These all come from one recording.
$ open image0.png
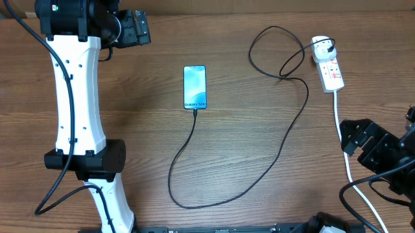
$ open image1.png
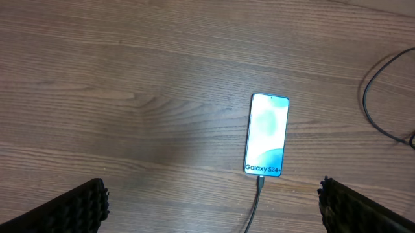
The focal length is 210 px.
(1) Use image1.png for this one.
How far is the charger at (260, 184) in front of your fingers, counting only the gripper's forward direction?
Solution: Approx. 24.0 centimetres.
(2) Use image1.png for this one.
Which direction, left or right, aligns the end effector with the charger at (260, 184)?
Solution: Right.
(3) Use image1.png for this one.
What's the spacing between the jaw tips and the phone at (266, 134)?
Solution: Approx. 33.5 centimetres.
